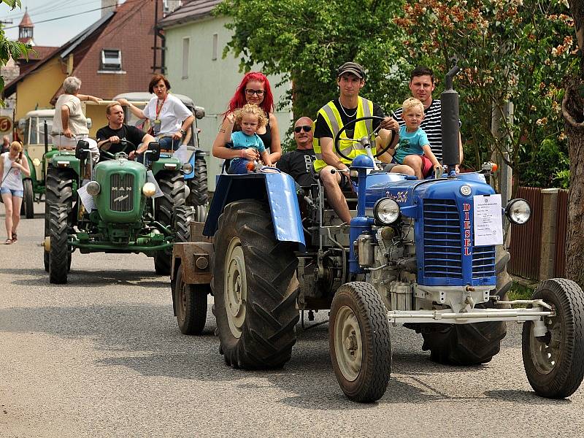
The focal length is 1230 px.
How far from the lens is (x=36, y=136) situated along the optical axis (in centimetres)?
3338

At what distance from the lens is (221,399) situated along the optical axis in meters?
7.56

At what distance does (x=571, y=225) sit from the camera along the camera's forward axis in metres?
12.3

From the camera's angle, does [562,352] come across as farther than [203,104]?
No

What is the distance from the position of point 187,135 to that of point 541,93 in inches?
191

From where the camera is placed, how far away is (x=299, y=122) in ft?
33.8

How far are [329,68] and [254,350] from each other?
1873 centimetres

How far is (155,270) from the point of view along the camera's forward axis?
1623 cm

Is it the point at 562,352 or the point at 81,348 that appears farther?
the point at 81,348

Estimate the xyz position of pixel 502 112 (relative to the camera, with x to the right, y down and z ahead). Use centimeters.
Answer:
(275, -139, 1611)

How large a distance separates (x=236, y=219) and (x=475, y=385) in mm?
2096

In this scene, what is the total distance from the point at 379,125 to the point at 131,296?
5.33 meters

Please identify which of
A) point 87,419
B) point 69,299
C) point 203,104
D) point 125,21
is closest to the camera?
point 87,419

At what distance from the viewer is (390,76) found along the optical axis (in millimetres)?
26219

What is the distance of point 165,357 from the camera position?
30.3 feet

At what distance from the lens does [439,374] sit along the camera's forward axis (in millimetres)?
8562

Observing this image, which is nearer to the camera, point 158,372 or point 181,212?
point 158,372

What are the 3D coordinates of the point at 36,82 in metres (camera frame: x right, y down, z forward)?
(-16.04, -8.54, 77.31)

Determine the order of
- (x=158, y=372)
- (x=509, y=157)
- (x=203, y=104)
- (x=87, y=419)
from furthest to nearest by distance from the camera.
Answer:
(x=203, y=104), (x=509, y=157), (x=158, y=372), (x=87, y=419)

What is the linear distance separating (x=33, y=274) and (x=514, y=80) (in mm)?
6562

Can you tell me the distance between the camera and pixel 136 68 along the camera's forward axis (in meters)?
67.8

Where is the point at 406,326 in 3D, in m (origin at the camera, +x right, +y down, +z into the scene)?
(0.78, 0.73, 8.34)

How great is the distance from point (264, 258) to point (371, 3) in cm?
1874
